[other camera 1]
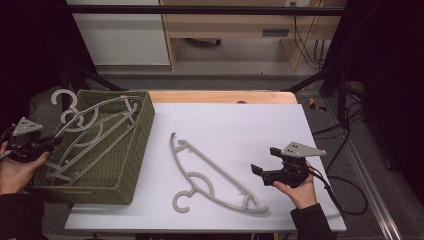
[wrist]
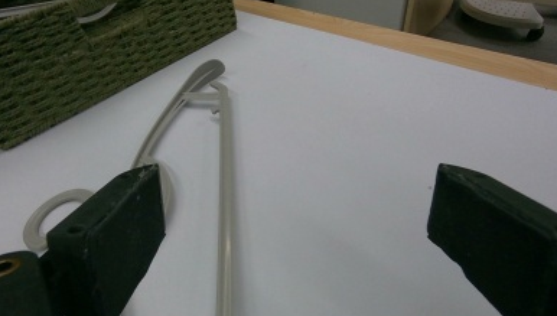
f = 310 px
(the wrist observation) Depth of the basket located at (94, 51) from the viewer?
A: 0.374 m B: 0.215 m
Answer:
A
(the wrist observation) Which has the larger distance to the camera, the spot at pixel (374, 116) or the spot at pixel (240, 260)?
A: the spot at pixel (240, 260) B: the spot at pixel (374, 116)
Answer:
B
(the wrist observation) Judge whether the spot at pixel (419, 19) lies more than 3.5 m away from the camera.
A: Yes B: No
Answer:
B
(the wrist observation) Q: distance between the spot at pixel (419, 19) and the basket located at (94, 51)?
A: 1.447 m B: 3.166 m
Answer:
A
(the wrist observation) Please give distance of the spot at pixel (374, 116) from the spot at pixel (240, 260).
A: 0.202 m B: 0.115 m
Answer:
A
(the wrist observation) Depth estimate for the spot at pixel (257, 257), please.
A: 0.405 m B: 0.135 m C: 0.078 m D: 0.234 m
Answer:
D
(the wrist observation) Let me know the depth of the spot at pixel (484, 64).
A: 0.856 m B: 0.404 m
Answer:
B
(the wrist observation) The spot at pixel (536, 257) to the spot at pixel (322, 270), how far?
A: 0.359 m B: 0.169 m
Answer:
B
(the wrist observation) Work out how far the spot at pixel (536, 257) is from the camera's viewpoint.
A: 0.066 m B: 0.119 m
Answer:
A
